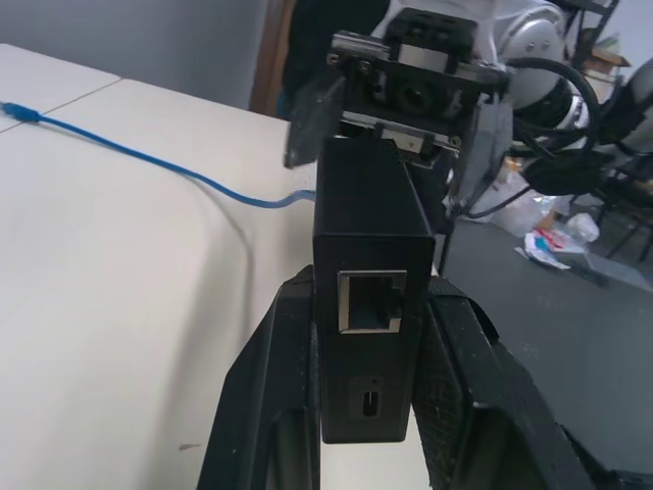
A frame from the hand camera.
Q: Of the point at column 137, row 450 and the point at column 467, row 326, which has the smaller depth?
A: Comparing the point at column 137, row 450 with the point at column 467, row 326, the nearer to the camera is the point at column 467, row 326.
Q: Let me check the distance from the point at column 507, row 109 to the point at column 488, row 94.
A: Straight-line distance, the point at column 507, row 109 to the point at column 488, row 94: 1.3 centimeters.
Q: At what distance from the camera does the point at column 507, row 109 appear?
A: The camera is separated from the point at column 507, row 109 by 15.6 centimeters.
